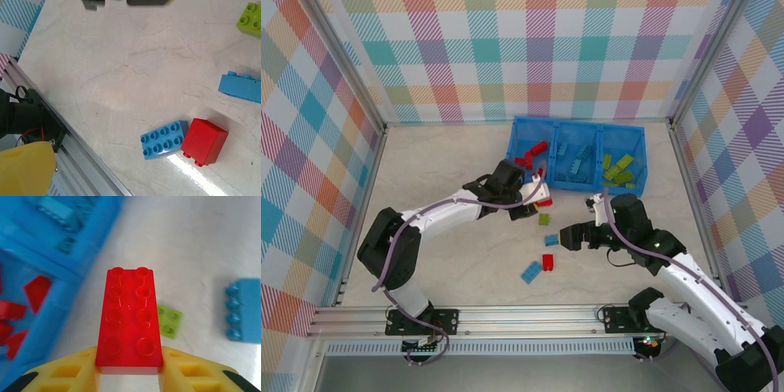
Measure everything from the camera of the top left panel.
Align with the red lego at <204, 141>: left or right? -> Right.
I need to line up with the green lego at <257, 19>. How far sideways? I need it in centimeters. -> Right 10.4 cm.
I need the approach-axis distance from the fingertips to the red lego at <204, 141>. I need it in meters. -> 0.109 m.
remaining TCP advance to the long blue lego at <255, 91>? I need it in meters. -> 0.118 m.
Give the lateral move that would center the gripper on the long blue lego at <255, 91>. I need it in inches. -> Right 3.5 in.
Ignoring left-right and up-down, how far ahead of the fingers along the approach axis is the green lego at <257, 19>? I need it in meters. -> 0.177 m.
